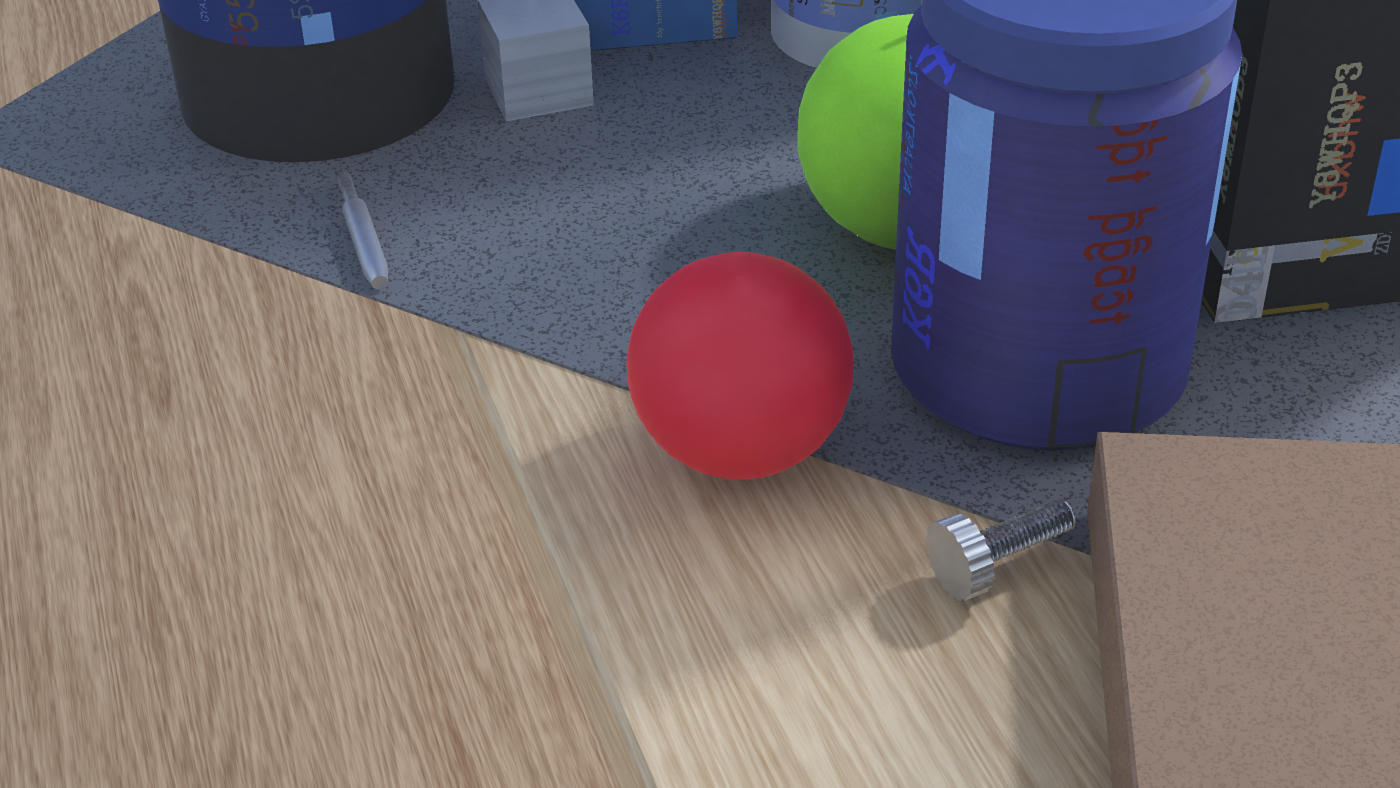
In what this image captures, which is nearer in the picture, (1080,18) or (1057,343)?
(1080,18)

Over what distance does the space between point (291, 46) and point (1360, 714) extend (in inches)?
14.13

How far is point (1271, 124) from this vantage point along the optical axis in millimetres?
510

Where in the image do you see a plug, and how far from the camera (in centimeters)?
(363, 234), 57.8 centimeters

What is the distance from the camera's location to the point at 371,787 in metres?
1.642

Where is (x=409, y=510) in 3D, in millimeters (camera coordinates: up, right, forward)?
(-110, -273, 1905)

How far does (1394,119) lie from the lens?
0.515 m

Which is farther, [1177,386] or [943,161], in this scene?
[1177,386]

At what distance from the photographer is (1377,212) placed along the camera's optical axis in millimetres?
533

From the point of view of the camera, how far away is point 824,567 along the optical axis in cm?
47.9

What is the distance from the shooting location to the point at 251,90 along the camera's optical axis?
1.995 feet

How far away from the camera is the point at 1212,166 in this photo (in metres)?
0.468

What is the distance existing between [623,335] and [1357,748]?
9.08 inches

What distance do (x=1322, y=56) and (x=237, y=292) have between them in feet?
5.935

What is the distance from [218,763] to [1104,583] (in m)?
1.335

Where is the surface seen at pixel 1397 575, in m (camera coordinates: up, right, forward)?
(-0.039, 0.149, 0.433)

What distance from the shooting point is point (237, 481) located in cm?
194.2

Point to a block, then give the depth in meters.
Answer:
(536,56), 0.628 meters

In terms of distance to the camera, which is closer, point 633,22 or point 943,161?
point 943,161
